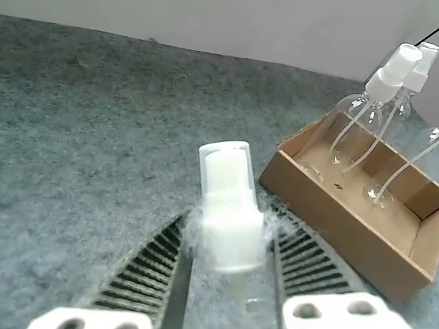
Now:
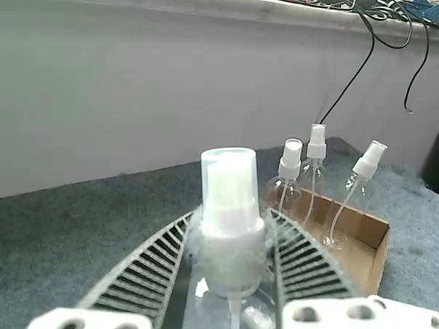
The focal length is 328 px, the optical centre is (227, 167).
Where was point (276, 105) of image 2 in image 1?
[355, 20]
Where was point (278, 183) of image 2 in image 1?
[356, 103]
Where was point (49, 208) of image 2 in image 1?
[53, 46]
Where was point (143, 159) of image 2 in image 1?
[181, 29]
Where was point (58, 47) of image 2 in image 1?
out of view
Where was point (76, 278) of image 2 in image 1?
[72, 139]
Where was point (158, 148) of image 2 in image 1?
[202, 22]
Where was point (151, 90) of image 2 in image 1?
out of view
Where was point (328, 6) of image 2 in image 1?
out of view
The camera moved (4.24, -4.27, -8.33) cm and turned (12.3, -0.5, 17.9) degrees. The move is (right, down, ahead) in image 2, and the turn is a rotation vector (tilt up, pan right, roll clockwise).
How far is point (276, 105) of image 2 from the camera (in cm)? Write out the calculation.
Match in image 1: (355, 20)
Lens distortion: small
Corrected for the turn = (355, 20) rotated by (-12.3, 0.5, -17.9) degrees = (311, 68)
Parallax in y = 68 − 105 = -37 px
Pixels from centre = 68 − 167 = -99 px
Depth = (focal length × move down − pixels from centre × move ahead) ÷ parallax = (328 × (-4.27) − (-99) × (-8.33)) ÷ (-37) = (-1400.56 − 824.67) ÷ (-37) = -2225.23 ÷ (-37) = 60.1 cm
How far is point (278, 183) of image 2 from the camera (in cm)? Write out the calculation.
Match in image 1: (356, 103)
Lens distortion: small
Corrected for the turn = (356, 103) rotated by (-12.3, 0.5, -17.9) degrees = (341, 137)
Parallax in x = 341 − 278 = 63 px
Pixels from centre = 341 − 227 = 114 px
Depth = (focal length × move right − pixels from centre × move ahead) ÷ parallax = (328 × 4.24 − 114 × (-8.33)) ÷ 63 = (1390.72 − (-949.62)) ÷ 63 = 2340.34 ÷ 63 = 37.1 cm
